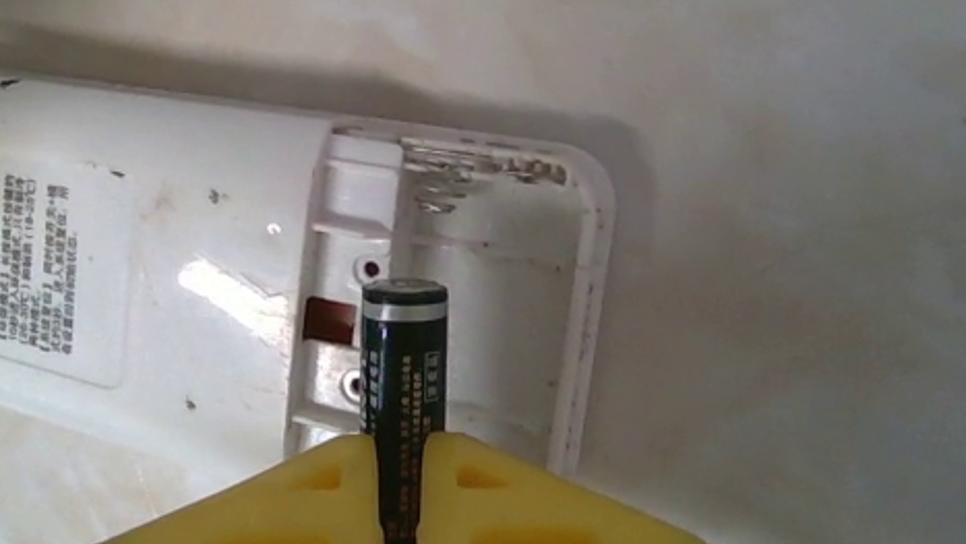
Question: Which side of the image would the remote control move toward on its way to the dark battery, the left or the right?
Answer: Right

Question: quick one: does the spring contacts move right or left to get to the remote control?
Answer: Left

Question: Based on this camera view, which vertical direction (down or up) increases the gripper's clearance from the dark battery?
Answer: Down

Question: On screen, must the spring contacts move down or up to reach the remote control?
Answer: Down

